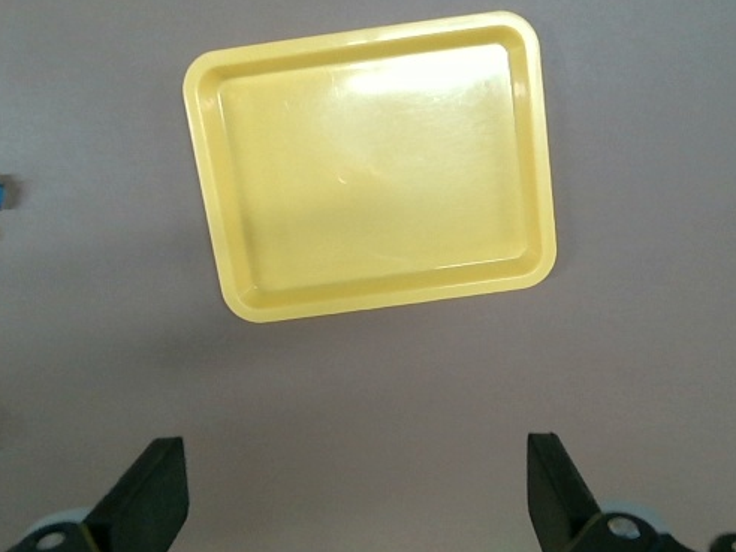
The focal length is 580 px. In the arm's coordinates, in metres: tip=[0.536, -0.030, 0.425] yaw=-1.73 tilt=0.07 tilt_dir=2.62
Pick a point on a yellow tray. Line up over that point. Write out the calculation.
Yellow tray: pixel (379, 187)
Where the gripper would land: (390, 217)
Gap right in the picture: about -0.011 m
Gap up in the picture: about 0.031 m
Picture right, in the arm's axes = (cos(yaw), sin(yaw)) = (cos(-1.73), sin(-1.73)) = (-0.159, -0.987)
Picture up, in the arm's axes = (-sin(yaw), cos(yaw)) = (0.987, -0.159)
Move = gap right * picture right + gap up * picture up = -0.011 * (-0.159, -0.987) + 0.031 * (0.987, -0.159) = (0.032, 0.006) m
Target = tip + move = (0.536, -0.030) + (0.032, 0.006) = (0.568, -0.024) m
Length of the move = sqrt(0.032^2 + 0.006^2) = 0.033 m
Already lined up (within 0.02 m)? 0.033 >= 0.02, so no
